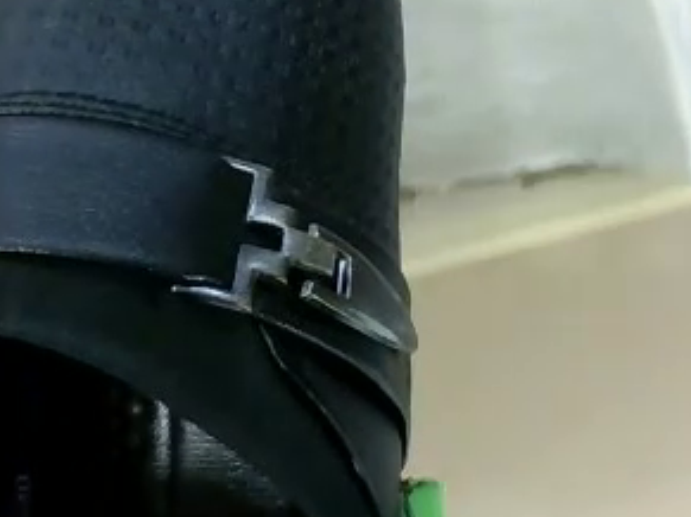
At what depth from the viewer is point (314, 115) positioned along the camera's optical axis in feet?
0.390

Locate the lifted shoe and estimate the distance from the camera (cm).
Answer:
[150, 69], 10.6 cm

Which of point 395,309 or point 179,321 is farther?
point 395,309

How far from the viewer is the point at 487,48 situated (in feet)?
0.956

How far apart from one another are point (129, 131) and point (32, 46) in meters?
0.018

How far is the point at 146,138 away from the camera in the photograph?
10.3 centimetres

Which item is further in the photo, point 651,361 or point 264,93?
point 651,361

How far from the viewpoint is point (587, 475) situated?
0.416 meters

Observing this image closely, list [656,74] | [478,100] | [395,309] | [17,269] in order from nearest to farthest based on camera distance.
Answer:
[17,269]
[395,309]
[656,74]
[478,100]

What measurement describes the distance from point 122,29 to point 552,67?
20.5cm

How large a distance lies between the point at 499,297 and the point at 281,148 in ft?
0.980

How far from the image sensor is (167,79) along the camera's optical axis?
4.19 inches

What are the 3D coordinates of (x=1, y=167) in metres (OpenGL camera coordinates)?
(-0.042, 0.011, -0.098)

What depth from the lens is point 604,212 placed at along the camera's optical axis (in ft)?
0.876

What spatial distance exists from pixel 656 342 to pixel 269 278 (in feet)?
1.089

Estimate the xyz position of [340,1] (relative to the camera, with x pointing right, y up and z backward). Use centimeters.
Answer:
(-0.1, 3.9, -12.6)

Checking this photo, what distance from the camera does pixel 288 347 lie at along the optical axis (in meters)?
0.108

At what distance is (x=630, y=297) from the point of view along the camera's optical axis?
391 mm
